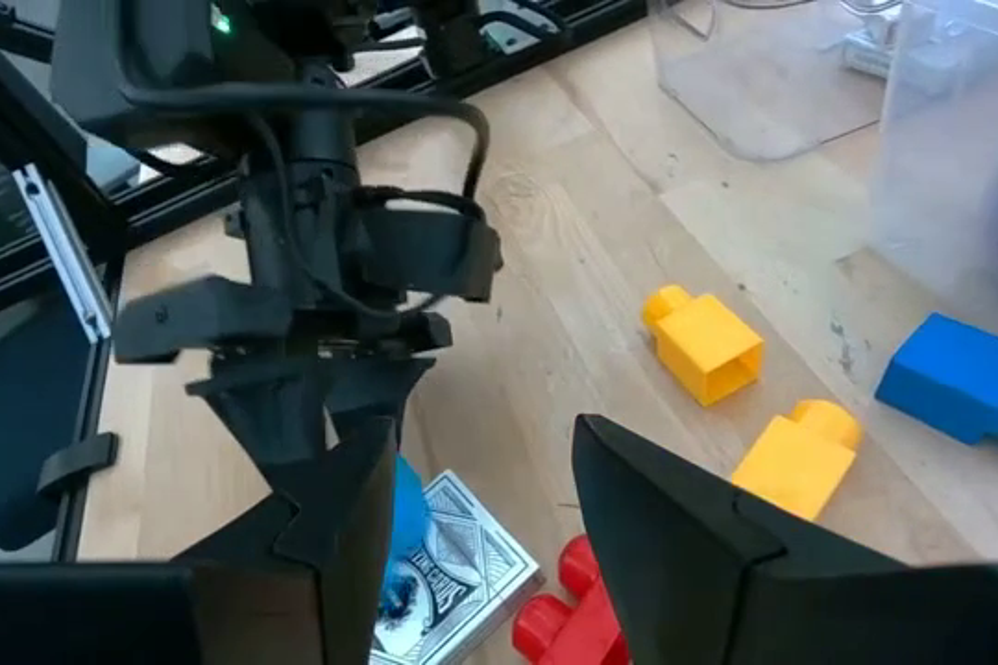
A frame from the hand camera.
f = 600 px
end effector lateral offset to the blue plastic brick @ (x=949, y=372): right by 19.9cm
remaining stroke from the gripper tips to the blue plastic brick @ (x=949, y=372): 12.1cm
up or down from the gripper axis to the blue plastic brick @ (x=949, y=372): down
